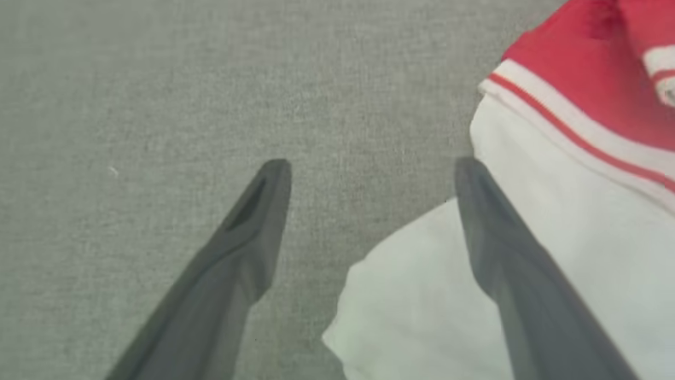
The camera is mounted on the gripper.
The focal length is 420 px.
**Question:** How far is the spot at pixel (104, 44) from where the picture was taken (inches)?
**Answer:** 8.7

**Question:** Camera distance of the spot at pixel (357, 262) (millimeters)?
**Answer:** 157

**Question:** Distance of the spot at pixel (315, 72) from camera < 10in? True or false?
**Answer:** True.

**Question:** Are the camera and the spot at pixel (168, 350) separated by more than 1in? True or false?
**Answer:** True.

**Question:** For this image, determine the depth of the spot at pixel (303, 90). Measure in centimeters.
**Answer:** 18.5

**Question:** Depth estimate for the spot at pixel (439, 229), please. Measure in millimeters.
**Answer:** 144

